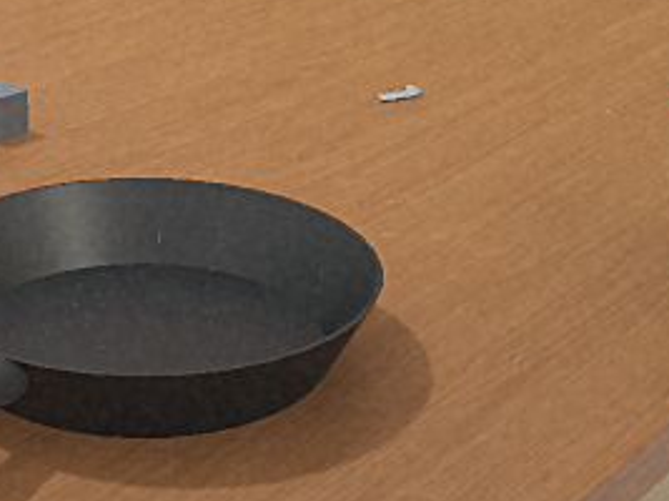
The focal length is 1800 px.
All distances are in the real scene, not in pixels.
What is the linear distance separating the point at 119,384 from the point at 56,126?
1.473 ft

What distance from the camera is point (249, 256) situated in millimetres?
988

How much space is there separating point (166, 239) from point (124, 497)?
0.247 metres

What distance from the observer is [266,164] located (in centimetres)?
115.9

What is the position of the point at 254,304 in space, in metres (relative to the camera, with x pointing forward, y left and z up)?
(0.956, 0.043, -0.029)

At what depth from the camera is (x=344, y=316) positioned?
912 millimetres

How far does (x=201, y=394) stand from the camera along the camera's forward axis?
80.7cm

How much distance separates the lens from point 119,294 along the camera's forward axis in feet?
3.148

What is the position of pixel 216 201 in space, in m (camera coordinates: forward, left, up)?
(1.000, 0.066, 0.027)

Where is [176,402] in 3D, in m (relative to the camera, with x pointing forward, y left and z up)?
(0.807, 0.071, -0.068)

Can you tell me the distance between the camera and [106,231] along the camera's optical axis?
99.6 centimetres

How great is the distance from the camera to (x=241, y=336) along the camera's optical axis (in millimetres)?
920

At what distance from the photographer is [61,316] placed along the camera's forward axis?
93.1cm

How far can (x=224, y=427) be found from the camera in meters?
0.837
